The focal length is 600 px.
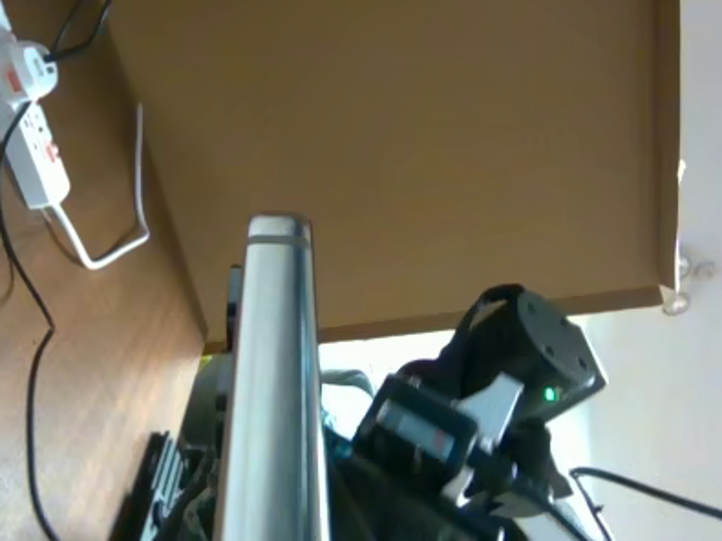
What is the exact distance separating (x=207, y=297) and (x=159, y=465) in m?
0.387

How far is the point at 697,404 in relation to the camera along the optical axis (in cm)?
328.8

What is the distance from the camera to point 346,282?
103.5 centimetres

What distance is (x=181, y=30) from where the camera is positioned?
85.4 centimetres

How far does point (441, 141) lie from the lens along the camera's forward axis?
94.3 centimetres

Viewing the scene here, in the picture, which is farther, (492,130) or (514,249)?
(514,249)

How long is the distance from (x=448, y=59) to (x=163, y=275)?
538mm

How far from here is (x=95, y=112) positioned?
74.3 cm

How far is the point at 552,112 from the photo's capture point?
0.938 m

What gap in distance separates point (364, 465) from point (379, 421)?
60 millimetres

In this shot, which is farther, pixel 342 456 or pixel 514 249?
pixel 514 249

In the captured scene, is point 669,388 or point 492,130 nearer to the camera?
point 492,130

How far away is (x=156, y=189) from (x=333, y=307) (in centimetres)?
36.7

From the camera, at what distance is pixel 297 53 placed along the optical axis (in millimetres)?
876

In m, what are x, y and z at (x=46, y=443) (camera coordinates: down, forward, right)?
(0.157, 0.503, -0.284)

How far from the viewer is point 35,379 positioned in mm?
503

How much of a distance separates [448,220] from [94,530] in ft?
2.246

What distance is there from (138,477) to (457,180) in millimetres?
640

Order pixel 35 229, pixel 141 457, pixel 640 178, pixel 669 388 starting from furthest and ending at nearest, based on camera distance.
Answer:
pixel 669 388 > pixel 640 178 > pixel 141 457 > pixel 35 229

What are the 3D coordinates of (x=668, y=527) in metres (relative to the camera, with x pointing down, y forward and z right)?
(1.363, 3.397, 1.609)

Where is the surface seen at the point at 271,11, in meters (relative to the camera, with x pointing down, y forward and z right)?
(-0.378, 0.851, -0.132)

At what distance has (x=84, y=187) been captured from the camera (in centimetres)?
67.3

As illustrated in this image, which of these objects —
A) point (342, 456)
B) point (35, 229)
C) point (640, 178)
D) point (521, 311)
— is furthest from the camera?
point (640, 178)
